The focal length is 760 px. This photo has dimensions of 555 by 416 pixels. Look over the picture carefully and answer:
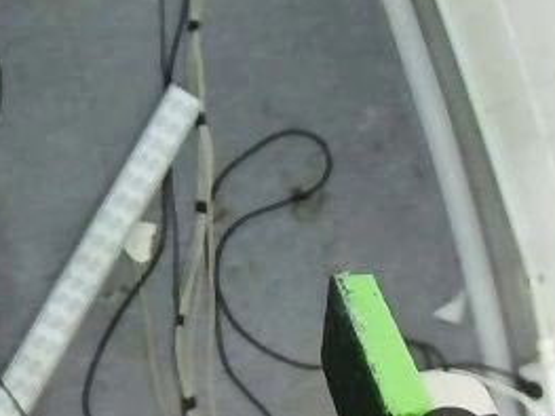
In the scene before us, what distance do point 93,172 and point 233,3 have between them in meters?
0.39

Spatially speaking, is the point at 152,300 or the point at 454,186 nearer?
the point at 152,300

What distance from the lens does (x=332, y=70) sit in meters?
1.36

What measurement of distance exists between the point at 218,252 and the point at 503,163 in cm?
53.5

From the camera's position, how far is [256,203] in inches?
50.23

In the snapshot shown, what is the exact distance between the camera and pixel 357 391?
11.6cm

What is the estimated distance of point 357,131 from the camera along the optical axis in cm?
136.0

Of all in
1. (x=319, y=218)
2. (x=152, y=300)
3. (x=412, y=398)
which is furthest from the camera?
(x=319, y=218)

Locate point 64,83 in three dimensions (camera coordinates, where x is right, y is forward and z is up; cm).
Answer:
(-33.8, 117.8, 19.7)

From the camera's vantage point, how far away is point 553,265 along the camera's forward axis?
4.245ft

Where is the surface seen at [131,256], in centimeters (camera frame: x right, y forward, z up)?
(-22.5, 118.7, -7.8)

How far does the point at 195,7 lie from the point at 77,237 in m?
0.44

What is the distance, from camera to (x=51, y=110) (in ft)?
3.83

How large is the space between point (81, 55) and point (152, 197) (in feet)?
0.84

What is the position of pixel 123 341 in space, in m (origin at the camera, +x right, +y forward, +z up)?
(-0.234, 1.171, -0.210)

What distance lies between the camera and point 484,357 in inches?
55.20

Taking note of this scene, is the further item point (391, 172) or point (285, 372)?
point (391, 172)

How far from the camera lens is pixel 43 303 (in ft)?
3.71

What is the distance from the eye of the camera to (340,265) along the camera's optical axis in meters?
1.32

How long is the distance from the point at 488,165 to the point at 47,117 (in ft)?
2.57

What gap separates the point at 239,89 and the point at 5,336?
1.831 feet

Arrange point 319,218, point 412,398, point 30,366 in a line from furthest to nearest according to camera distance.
point 319,218 > point 30,366 > point 412,398
